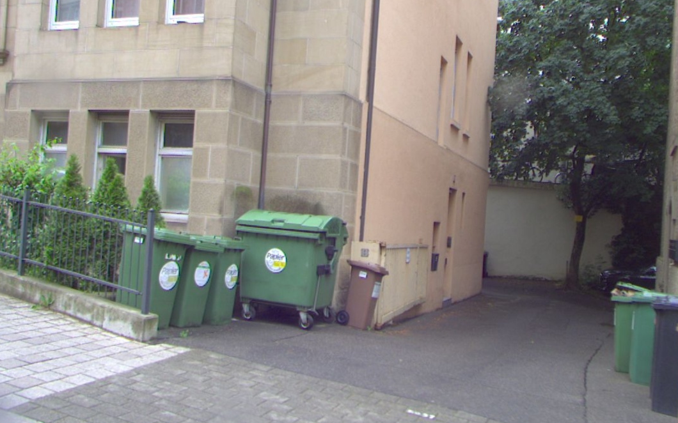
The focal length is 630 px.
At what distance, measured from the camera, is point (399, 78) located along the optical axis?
11406mm

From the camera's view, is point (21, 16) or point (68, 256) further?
point (21, 16)

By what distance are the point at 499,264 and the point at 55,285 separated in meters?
22.6

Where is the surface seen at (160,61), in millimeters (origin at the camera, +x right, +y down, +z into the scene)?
(-2542, -2051, 9077)

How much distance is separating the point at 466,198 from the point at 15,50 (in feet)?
36.3

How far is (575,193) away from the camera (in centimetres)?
2250

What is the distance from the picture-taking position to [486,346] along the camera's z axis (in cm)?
927

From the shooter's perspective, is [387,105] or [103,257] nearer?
[103,257]

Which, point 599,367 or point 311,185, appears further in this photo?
point 311,185

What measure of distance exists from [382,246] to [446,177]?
595cm

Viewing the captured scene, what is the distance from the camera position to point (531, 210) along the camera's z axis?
1055 inches

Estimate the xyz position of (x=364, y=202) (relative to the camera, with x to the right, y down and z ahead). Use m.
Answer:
(0.41, -0.14, 9.84)

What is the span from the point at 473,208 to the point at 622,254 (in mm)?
10330

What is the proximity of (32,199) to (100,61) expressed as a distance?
8.63 feet

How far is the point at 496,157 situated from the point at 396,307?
50.2 feet

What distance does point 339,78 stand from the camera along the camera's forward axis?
9.09 metres

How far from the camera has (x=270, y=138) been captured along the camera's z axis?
945 centimetres

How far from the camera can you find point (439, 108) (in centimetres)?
1461

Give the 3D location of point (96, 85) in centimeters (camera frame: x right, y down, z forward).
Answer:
(-356, -179, 941)

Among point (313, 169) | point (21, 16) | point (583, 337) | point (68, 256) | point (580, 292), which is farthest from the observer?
point (580, 292)

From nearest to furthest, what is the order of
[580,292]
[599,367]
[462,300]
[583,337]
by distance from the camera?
1. [599,367]
2. [583,337]
3. [462,300]
4. [580,292]

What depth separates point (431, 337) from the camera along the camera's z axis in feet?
32.0

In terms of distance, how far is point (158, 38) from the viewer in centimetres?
909
